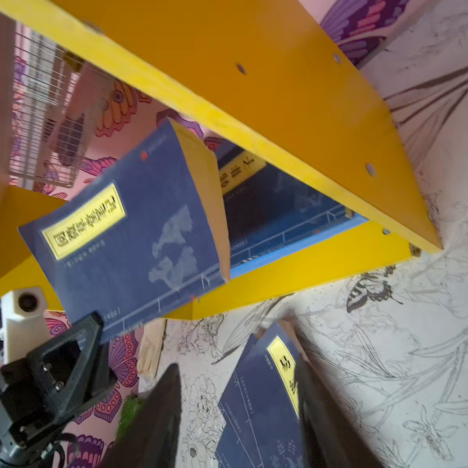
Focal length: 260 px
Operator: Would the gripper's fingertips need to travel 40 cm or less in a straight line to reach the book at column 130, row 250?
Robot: yep
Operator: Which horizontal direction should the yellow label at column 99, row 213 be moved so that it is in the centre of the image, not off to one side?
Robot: right
